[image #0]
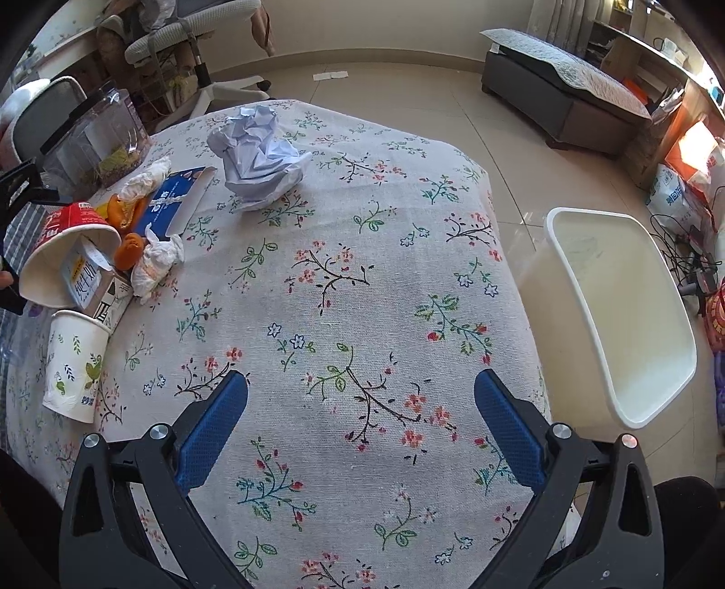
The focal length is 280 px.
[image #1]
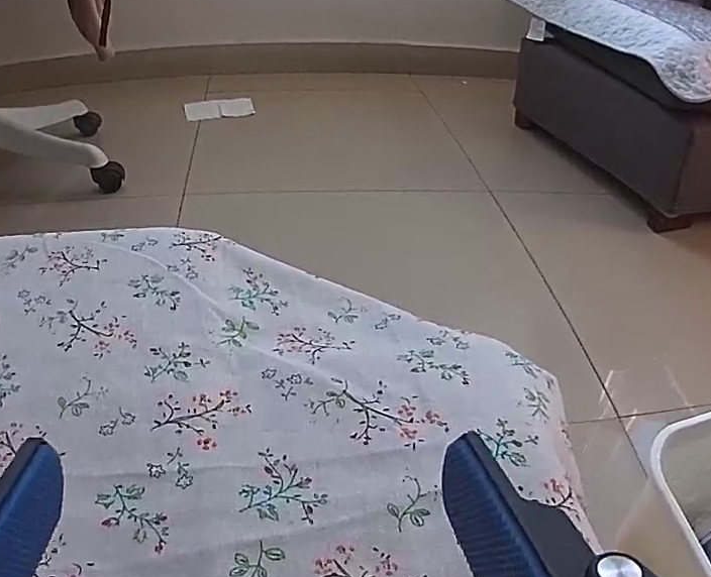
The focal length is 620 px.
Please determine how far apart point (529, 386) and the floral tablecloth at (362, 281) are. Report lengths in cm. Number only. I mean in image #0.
12.3
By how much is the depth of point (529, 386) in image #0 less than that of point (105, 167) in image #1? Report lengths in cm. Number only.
96.3
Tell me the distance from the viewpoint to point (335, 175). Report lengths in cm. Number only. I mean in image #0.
23.6
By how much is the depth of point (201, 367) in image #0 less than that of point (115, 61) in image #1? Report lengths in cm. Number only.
149.3
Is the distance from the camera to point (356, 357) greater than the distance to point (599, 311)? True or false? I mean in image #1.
False.
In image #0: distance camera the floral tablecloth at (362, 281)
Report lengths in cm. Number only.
17.7
